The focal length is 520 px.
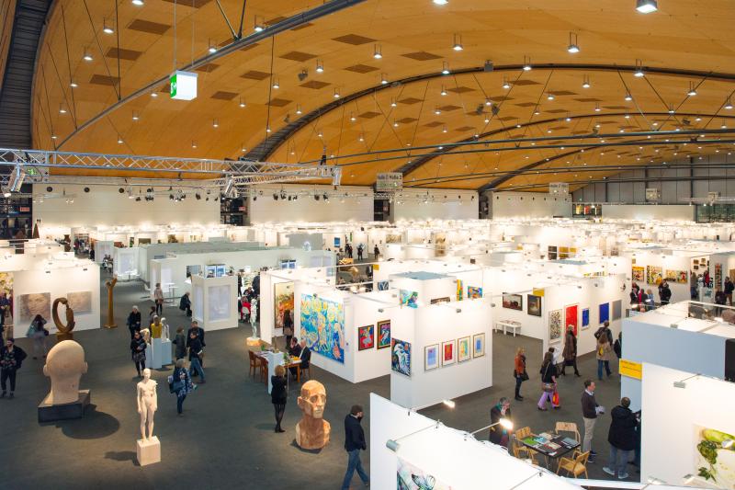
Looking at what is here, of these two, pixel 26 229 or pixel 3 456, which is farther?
pixel 26 229

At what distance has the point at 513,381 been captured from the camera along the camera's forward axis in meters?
11.0

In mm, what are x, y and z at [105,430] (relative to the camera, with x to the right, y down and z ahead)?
(-4250, 3007, 8477)

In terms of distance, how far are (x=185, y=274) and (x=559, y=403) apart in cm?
1555

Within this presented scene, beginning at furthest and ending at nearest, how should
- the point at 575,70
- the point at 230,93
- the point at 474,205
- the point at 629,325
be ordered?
the point at 474,205 > the point at 230,93 > the point at 575,70 > the point at 629,325

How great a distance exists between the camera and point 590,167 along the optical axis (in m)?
28.3

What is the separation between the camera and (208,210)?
131 feet

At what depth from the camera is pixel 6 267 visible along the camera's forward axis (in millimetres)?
18016

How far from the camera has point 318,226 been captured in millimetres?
36344

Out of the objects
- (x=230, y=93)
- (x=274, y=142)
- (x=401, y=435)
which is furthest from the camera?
(x=274, y=142)

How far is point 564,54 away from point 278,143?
21.6m

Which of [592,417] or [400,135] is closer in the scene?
[592,417]

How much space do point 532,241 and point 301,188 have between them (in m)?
19.9

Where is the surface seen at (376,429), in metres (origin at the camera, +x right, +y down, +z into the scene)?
(0.09, 2.01, 5.69)

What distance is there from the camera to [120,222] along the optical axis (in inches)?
1421

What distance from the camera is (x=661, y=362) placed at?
8328mm

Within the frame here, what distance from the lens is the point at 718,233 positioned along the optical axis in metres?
32.9

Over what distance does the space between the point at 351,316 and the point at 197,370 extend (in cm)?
339

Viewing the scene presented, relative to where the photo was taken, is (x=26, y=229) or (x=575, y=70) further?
(x=26, y=229)

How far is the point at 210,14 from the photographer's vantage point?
534 inches

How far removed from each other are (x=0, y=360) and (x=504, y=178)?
165 ft

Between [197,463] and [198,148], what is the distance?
2559 cm

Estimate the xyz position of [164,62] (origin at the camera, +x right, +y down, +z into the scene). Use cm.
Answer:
(-674, -608, 1741)
